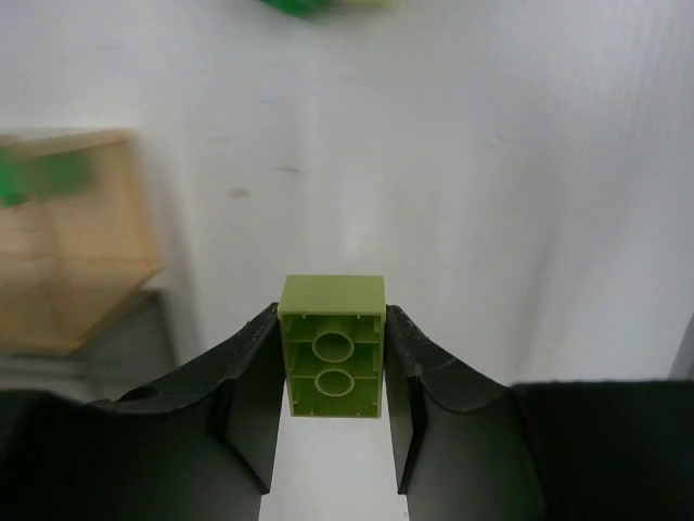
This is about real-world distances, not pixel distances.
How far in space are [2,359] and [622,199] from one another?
26.5cm

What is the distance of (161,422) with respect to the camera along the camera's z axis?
5.1 centimetres

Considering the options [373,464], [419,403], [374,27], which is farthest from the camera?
[373,464]

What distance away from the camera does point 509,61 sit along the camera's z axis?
0.162 m

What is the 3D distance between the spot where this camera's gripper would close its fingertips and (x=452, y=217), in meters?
0.076

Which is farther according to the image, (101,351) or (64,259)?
(64,259)

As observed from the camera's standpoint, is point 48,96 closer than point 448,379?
No

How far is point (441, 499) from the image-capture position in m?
0.063

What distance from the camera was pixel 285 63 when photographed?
175 millimetres

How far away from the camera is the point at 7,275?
9.13 inches

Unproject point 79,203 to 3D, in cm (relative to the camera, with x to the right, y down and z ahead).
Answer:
(-14.0, -3.3, 21.8)

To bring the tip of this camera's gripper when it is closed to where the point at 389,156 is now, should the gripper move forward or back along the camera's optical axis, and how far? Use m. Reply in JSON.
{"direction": "forward", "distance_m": 0.035}

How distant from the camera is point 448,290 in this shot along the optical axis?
0.671ft

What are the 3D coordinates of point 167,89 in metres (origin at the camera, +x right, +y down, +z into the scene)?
(-0.081, -0.079, 0.187)

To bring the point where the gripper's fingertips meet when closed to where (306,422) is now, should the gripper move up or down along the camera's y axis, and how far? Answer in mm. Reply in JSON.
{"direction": "down", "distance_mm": 77}

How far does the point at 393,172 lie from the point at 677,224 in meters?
0.121

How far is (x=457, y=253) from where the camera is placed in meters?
0.197

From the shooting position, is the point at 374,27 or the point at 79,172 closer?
the point at 374,27

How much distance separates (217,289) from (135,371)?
0.182 feet

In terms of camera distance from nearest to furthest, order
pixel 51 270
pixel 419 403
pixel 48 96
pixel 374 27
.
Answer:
pixel 419 403, pixel 374 27, pixel 48 96, pixel 51 270

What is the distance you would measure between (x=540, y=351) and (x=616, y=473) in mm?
198

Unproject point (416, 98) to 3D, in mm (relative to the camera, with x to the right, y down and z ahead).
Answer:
(27, -69, 173)

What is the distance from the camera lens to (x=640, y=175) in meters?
0.171

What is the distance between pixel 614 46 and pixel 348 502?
281 mm

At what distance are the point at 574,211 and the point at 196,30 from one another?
0.177m

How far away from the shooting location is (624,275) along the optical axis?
18.9cm

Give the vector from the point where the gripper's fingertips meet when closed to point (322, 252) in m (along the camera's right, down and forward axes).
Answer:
(-0.008, -0.023, 0.058)
